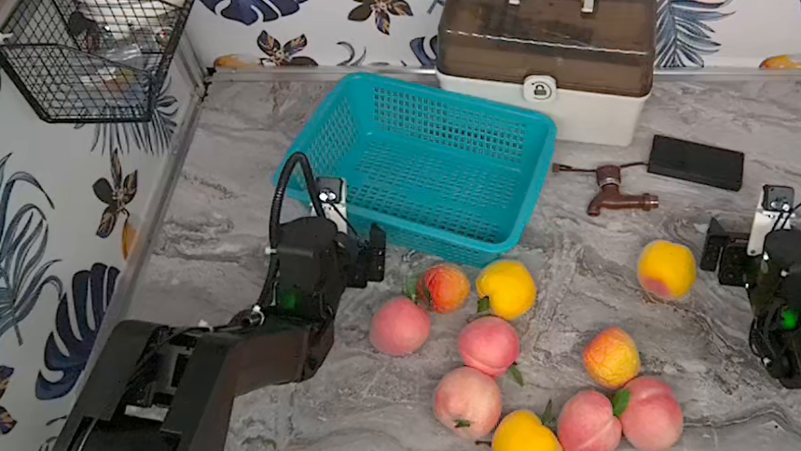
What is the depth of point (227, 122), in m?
1.176
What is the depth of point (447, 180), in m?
1.093
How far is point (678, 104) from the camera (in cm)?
120.3
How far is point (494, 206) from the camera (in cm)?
104.7
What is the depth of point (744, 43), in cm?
124.6
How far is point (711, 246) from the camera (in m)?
0.900
